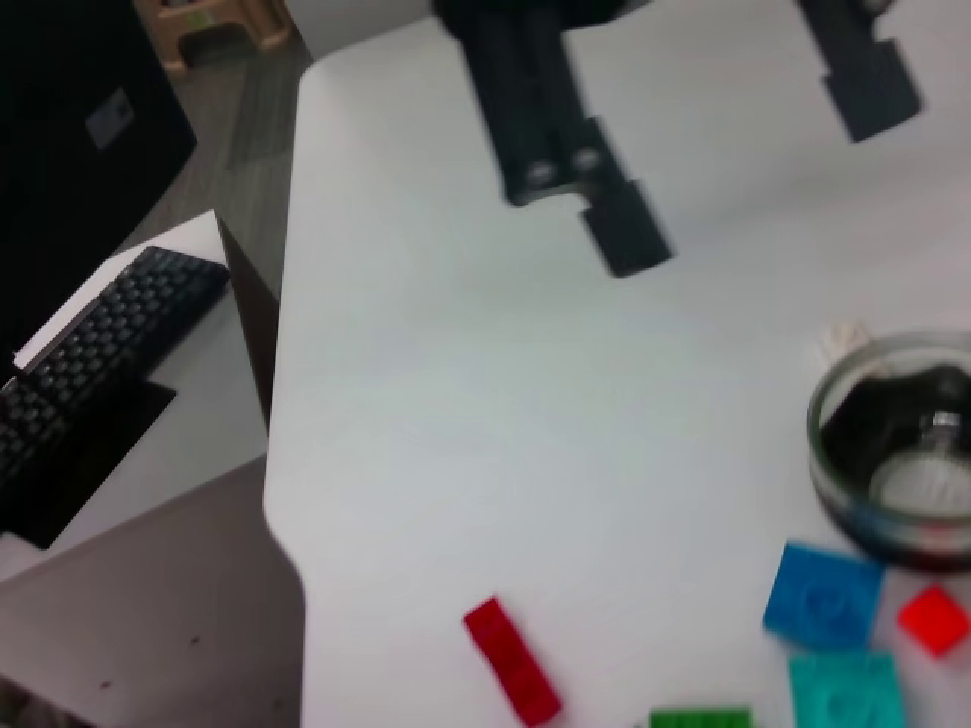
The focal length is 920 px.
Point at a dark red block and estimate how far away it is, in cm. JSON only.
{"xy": [527, 689], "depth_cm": 31.7}
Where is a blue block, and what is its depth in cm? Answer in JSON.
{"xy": [824, 598], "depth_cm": 30.2}
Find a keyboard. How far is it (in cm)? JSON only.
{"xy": [149, 307], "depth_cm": 86.4}
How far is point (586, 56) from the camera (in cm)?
56.3
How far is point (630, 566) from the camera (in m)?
0.341
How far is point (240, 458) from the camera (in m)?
0.733
